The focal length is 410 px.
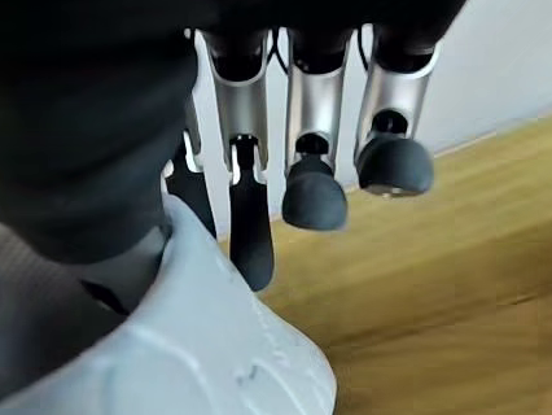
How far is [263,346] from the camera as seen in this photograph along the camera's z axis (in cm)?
7.4

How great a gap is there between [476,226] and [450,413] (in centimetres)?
4.6

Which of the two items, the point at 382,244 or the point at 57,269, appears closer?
the point at 57,269

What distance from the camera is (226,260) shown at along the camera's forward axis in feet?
0.27

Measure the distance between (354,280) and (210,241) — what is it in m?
0.05

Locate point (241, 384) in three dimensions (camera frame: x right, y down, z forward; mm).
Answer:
(-5, 28, 63)

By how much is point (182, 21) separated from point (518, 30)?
0.13 meters

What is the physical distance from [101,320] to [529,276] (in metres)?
0.11

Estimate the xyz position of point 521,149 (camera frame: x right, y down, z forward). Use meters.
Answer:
(0.075, -0.017, 0.139)

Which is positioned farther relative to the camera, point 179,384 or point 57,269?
point 57,269

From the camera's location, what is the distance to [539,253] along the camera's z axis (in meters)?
0.15

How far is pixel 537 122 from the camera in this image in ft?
0.45

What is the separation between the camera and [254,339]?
0.240ft

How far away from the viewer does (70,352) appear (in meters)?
0.09

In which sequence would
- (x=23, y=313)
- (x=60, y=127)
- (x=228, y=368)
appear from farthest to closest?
(x=23, y=313) → (x=228, y=368) → (x=60, y=127)

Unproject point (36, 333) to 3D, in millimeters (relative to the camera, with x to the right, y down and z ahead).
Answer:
(-53, 28, 84)

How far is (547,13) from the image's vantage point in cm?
13.6

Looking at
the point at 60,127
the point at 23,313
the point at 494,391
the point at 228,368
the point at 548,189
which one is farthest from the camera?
the point at 548,189

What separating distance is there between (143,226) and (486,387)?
93 mm

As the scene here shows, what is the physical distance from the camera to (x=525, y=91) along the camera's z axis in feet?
0.47

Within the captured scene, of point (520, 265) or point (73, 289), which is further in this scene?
point (520, 265)

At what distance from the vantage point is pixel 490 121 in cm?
14.9

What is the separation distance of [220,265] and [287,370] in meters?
0.02
